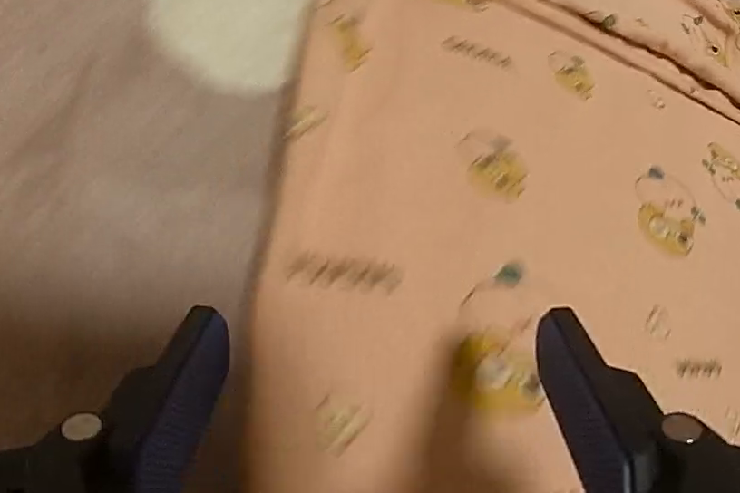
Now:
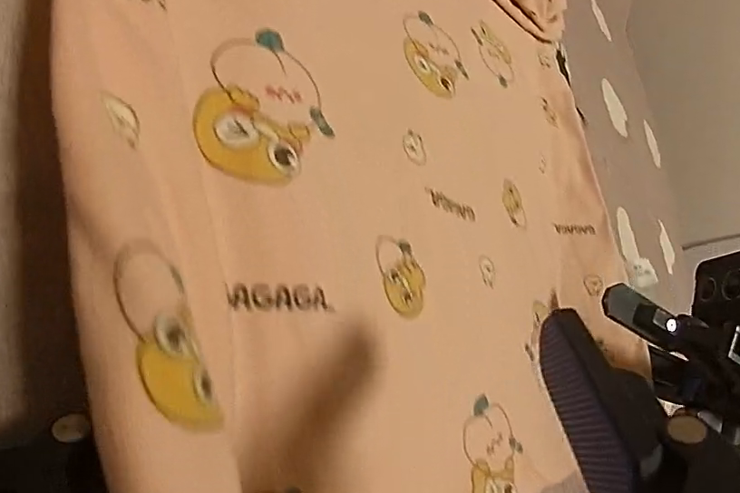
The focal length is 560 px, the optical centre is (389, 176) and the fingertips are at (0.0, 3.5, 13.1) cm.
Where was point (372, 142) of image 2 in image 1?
[619, 339]
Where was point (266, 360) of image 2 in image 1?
out of view
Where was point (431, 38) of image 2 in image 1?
[664, 193]
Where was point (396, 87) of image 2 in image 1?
[636, 266]
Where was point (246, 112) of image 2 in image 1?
[496, 358]
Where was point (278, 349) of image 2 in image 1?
out of view
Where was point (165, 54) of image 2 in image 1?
[408, 337]
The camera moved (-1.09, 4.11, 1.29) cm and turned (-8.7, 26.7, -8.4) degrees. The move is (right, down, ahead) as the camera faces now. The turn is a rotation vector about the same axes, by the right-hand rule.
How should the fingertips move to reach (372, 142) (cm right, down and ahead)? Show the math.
Match in image 1: (619, 339)
Lens distortion: too large to triangulate
Estimated depth ~ 17.8 cm
Right of the camera = (x - centre x) * depth / focal length = (372 - 389) * 17.8 / 560 = -0.5 cm
Down from the camera = (y - centre y) * depth / focal length = (142 - 176) * 17.8 / 560 = -1.1 cm
Offset = (right, down, depth) - fingertips = (-0.5, -1.1, 17.8) - (0.0, 3.5, 13.1) = (-0.5, -4.6, 4.7) cm
Between the fingers? no
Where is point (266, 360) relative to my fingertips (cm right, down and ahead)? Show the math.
Match in image 1: out of view, so can't triangulate
Estimated depth ~ 11.6 cm
Right of the camera ~ -2.7 cm
Down from the camera ~ 4.0 cm
Offset = (right, down, depth) - fingertips = (-2.7, 4.0, 11.6) - (0.0, 3.5, 13.1) = (-2.7, 0.5, -1.5) cm
Between the fingers? maybe
